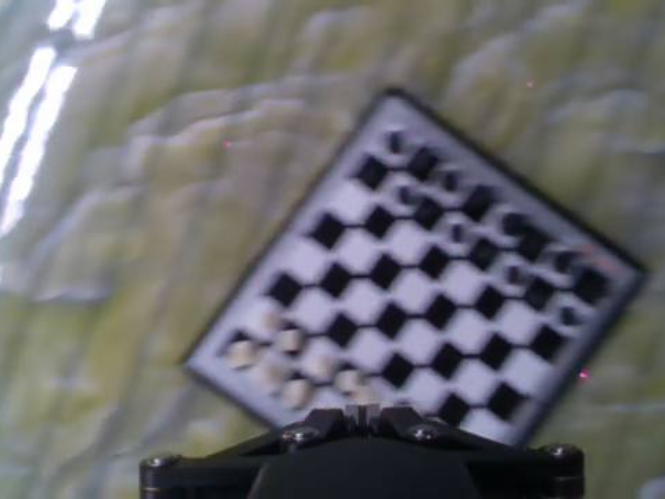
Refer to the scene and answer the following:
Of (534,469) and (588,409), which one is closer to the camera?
(534,469)

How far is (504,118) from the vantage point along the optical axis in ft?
1.34

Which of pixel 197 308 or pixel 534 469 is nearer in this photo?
pixel 534 469

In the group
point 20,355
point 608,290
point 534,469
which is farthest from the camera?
point 20,355

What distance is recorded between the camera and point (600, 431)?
411 mm

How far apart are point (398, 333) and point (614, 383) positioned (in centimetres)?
15.2

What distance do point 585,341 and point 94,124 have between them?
347 mm

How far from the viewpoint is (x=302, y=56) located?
41.3 cm

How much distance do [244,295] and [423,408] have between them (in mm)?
134

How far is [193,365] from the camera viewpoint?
40.3 centimetres

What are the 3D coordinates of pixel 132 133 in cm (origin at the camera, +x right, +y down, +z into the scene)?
(-13.0, -7.5, 41.7)

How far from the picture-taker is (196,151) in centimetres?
41.6

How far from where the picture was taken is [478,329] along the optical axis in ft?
1.30

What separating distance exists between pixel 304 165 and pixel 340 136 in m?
0.03

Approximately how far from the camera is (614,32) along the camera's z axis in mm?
407

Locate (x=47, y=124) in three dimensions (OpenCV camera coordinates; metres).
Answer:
(-0.183, -0.081, 0.419)

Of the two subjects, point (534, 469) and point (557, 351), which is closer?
point (534, 469)

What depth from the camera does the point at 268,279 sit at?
401 millimetres

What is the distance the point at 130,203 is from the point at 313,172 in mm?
120

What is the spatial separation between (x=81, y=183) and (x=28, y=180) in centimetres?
3.3

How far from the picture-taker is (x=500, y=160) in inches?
16.16

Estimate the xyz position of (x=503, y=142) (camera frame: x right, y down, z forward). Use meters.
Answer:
(0.114, -0.072, 0.410)

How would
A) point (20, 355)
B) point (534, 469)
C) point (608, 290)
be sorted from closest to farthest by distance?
point (534, 469), point (608, 290), point (20, 355)
